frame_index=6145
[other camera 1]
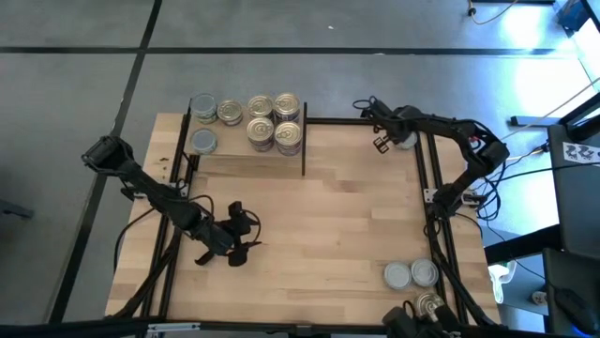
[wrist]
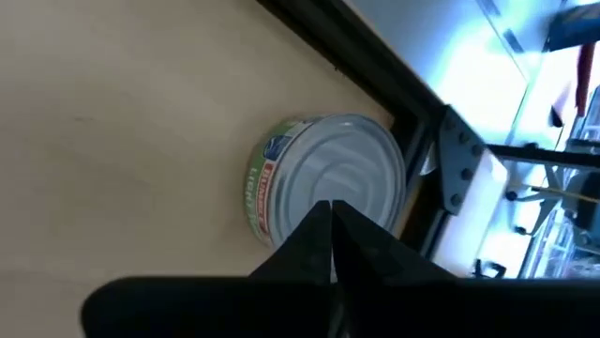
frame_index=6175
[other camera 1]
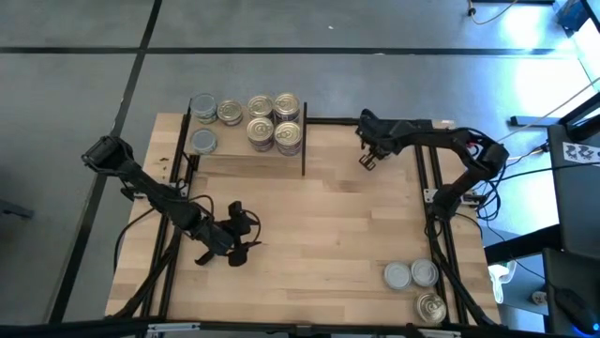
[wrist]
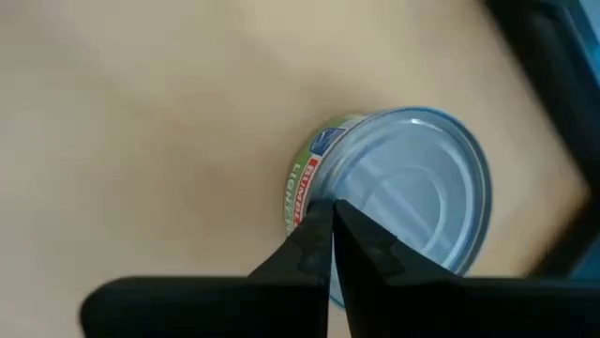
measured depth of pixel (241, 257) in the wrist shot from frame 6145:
0.164 metres
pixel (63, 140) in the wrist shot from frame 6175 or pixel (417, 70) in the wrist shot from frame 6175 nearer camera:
pixel (63, 140) in the wrist shot from frame 6175
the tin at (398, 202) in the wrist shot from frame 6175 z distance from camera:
0.121 metres
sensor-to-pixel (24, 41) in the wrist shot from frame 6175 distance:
0.095 metres
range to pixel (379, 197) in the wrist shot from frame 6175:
0.118 metres
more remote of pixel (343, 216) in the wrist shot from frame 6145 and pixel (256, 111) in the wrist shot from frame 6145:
pixel (256, 111) in the wrist shot from frame 6145
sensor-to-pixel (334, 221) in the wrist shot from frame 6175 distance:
0.092 metres
